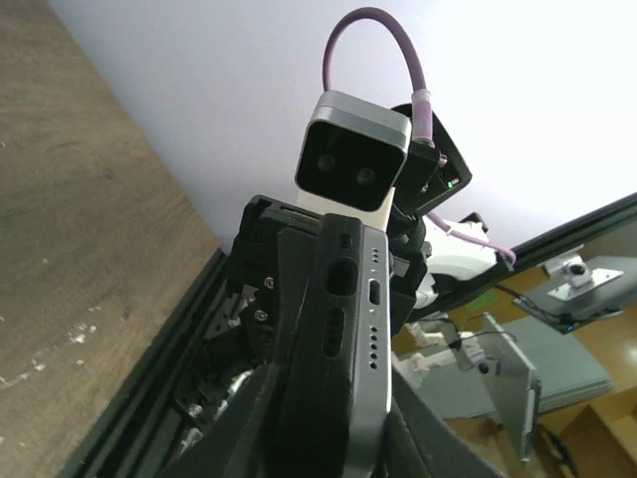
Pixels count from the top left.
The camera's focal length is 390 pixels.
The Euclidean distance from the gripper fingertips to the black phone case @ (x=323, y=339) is 2.1cm.
